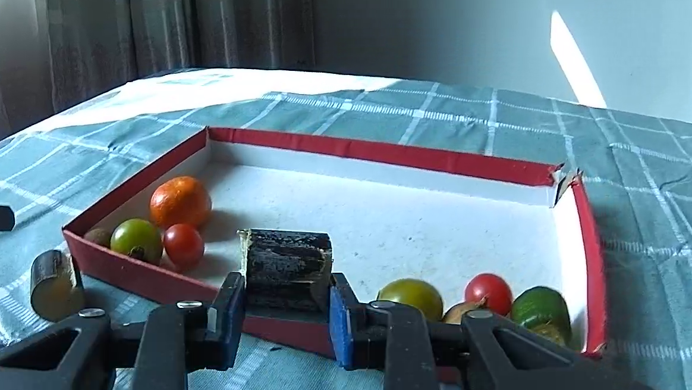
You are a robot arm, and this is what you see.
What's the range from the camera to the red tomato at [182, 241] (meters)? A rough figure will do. 0.27 meters
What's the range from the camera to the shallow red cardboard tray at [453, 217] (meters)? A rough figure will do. 0.31 meters
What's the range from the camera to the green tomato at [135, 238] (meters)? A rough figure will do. 0.26 meters
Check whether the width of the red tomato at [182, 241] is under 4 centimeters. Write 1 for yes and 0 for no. 1
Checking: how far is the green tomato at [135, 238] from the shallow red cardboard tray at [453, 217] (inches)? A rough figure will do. 9 inches
